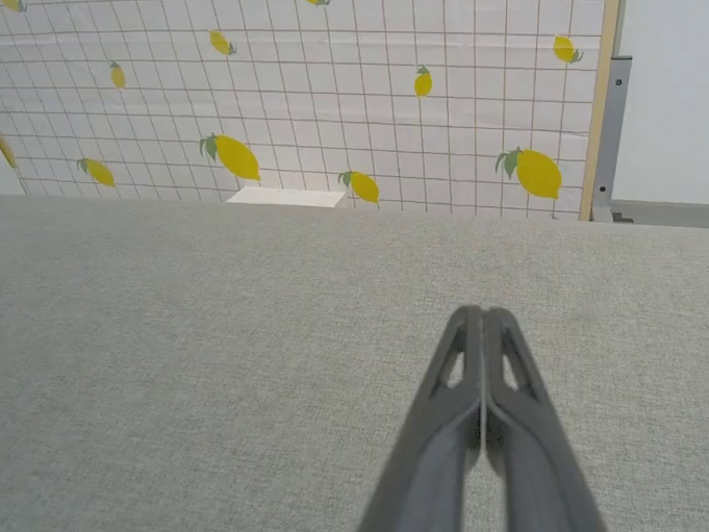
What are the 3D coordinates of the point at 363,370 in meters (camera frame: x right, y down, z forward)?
(0.006, 0.058, 0.289)

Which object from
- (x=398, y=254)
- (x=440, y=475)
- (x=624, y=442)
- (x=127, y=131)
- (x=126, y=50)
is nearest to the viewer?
(x=440, y=475)

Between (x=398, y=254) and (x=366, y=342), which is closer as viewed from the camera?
(x=366, y=342)

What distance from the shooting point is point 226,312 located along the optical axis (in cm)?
35.5

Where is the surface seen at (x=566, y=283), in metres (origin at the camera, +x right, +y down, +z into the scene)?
(0.146, 0.013, 0.336)

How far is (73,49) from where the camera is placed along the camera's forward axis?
1.08 meters

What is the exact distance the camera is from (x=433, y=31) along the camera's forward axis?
82.3 cm

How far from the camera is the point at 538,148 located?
0.86 meters

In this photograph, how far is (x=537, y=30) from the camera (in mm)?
761

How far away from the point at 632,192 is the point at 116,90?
41.29 inches

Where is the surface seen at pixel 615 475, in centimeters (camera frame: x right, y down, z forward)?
(11.5, 9.4, 21.0)

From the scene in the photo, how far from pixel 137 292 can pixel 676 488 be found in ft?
1.15

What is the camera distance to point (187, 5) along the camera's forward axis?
0.95m

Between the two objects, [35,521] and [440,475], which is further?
[35,521]

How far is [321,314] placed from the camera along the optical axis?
13.34 inches

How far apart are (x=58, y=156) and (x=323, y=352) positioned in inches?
45.37

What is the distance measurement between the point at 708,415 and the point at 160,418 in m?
0.28

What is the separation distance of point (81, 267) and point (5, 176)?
1.09 m

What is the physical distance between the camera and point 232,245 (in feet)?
1.43

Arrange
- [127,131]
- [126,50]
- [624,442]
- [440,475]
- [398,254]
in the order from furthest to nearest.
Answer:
1. [127,131]
2. [126,50]
3. [398,254]
4. [624,442]
5. [440,475]

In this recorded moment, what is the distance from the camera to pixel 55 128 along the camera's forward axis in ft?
3.95

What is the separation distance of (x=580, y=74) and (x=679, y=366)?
2.146 feet
